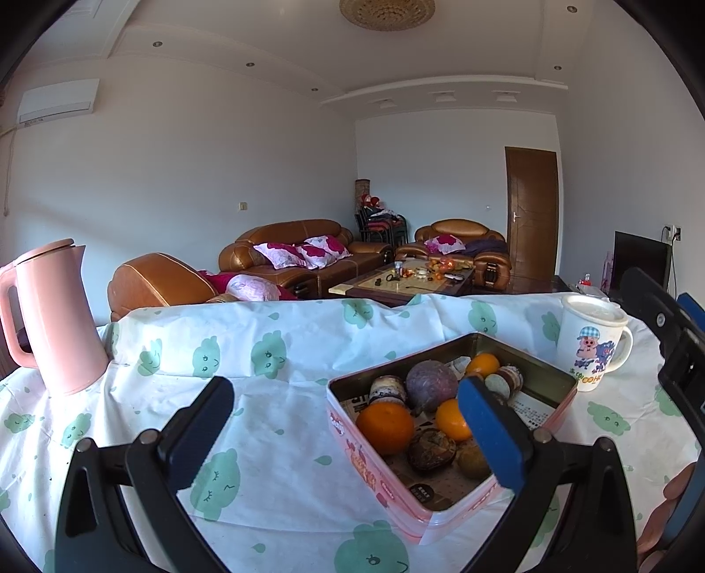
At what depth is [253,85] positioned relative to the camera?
2.343m

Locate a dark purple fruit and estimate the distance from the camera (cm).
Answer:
(431,385), 21.8 cm

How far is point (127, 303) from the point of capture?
1183mm

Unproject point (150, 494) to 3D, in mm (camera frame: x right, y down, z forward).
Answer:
(-45, 45, 38)

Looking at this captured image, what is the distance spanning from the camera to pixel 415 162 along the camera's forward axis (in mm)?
3945

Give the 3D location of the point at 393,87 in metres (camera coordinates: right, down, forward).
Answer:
(0.680, -2.969, 2.832)

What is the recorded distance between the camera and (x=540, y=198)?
10.348 feet

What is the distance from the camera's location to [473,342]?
0.990 feet

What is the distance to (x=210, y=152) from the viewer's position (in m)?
2.195

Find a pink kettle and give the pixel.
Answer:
[55, 320]

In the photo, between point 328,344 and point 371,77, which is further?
point 371,77

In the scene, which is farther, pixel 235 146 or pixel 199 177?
pixel 235 146

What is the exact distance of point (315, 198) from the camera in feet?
11.990

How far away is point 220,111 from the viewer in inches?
84.14

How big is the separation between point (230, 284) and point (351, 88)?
3.474m

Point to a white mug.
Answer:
[588,348]

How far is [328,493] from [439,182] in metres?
4.508

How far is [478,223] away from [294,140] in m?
2.895

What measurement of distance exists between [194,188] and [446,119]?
3.872 meters

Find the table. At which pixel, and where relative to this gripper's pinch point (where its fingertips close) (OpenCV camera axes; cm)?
(273, 423), offset (-6.6, 8.0, 9.9)

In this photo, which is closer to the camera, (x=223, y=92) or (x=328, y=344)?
(x=328, y=344)

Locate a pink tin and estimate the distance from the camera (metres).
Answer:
[384, 481], 0.135 metres
